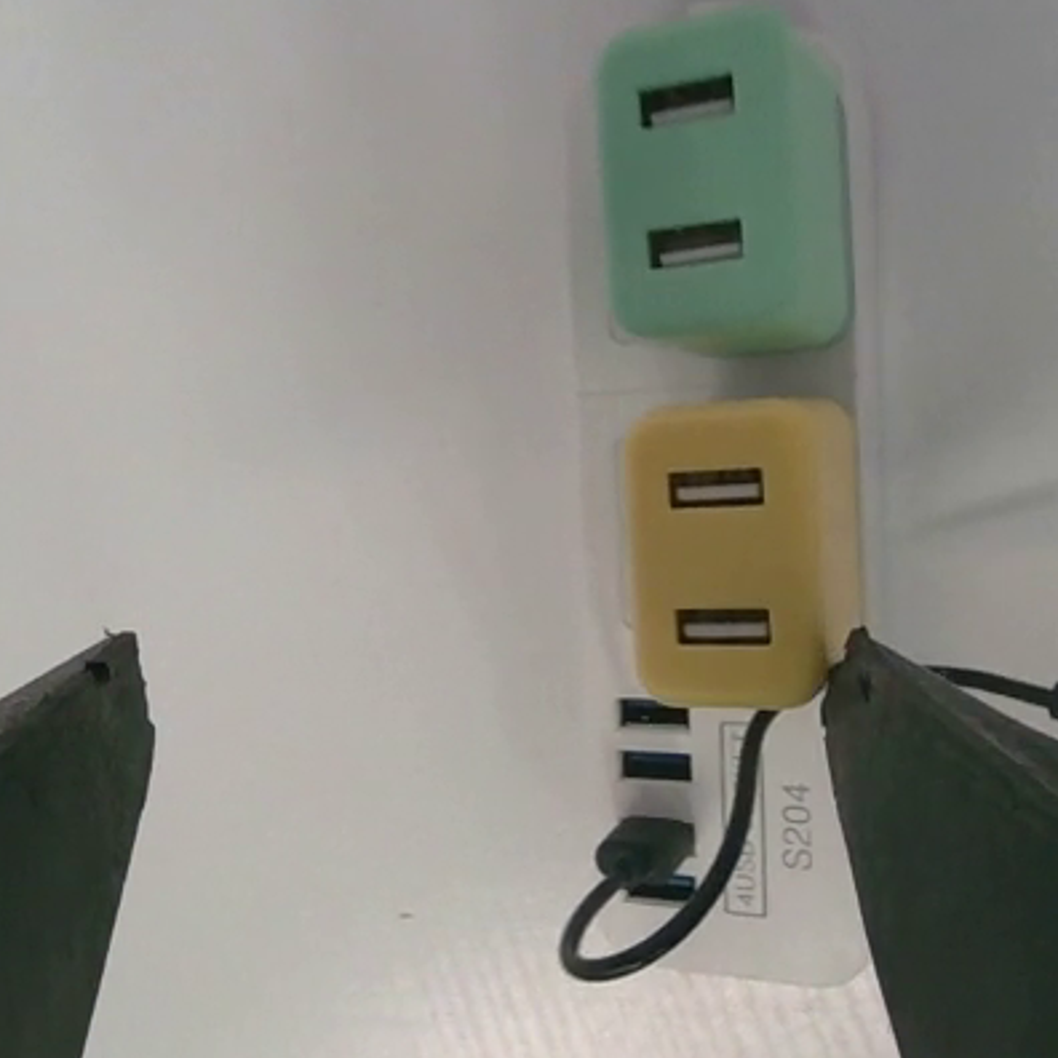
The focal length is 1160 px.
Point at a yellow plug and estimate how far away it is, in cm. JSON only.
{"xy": [738, 468], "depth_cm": 14.7}
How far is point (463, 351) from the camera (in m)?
0.237
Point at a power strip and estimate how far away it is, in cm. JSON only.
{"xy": [778, 936], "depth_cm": 19.6}
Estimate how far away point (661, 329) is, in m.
0.151
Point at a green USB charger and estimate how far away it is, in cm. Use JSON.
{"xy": [714, 89], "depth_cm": 14.7}
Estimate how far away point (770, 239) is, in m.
0.143
